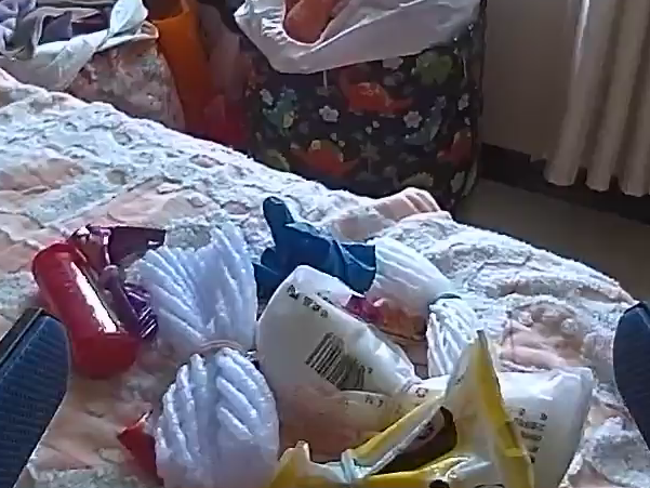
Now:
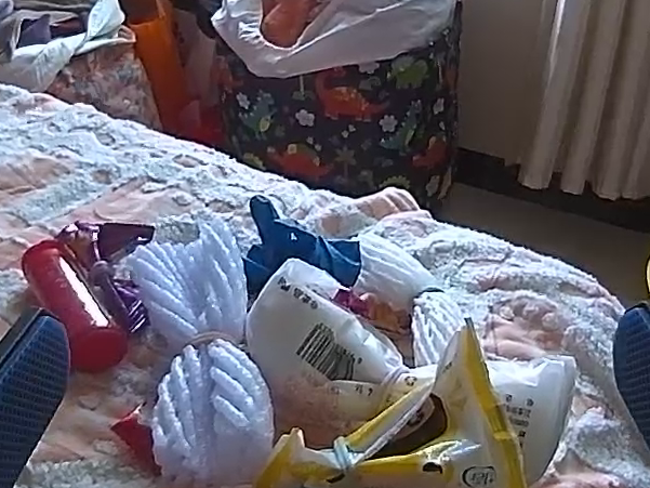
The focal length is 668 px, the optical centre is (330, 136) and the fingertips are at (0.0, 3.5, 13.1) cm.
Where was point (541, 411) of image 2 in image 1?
[555, 426]
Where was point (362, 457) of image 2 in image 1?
[370, 471]
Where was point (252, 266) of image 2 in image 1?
[264, 272]
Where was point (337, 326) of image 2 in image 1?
[348, 335]
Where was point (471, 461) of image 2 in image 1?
[480, 479]
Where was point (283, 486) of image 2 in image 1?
out of view
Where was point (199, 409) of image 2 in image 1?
[204, 420]
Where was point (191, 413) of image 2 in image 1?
[195, 423]
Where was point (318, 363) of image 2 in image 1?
[328, 372]
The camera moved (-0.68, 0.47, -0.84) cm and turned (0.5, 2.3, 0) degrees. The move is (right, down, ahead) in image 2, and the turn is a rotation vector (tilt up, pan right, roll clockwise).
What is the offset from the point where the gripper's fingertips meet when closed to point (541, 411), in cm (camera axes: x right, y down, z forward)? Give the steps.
In image 1: (555, 426)
Lens distortion: too large to triangulate
Estimated depth ≈ 26.2 cm
Right of the camera ≈ 9.1 cm
Down from the camera ≈ 11.9 cm
Offset = (right, down, depth) - fingertips = (9.1, 11.9, 26.2) - (0.0, 3.5, 13.1) = (9.1, 8.4, 13.1) cm
Is that point where the fingertips would close? no
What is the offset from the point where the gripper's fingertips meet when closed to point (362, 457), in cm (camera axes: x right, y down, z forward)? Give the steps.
In image 1: (370, 471)
Lens distortion: too large to triangulate
Estimated depth ≈ 24.2 cm
Right of the camera ≈ 1.3 cm
Down from the camera ≈ 12.7 cm
Offset = (right, down, depth) - fingertips = (1.3, 12.7, 24.2) - (0.0, 3.5, 13.1) = (1.3, 9.2, 11.1) cm
Is that point where the fingertips would close? no
